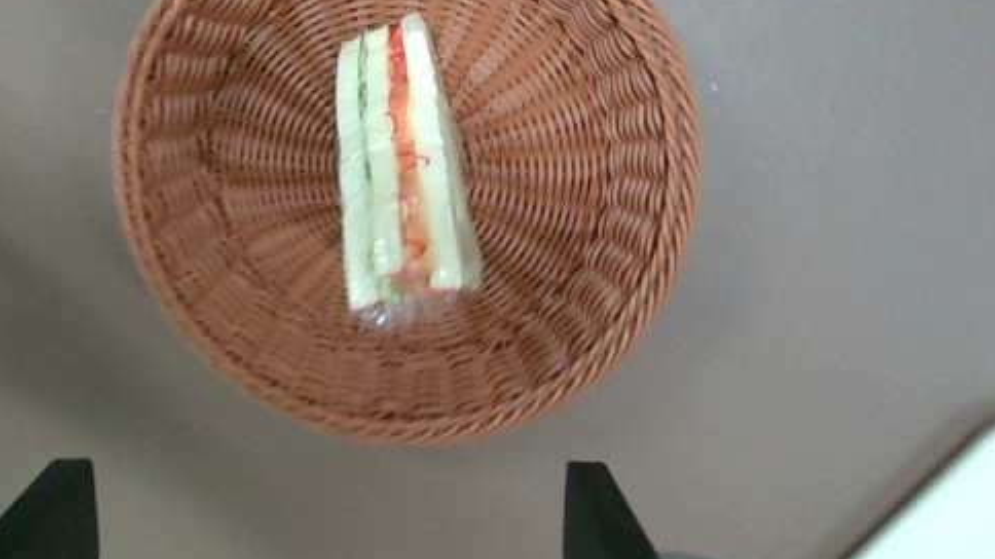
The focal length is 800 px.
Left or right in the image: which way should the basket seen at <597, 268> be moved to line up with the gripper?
Left.
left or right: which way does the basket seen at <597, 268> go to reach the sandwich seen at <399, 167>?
Left.
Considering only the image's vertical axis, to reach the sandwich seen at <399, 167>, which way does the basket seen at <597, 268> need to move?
Up.
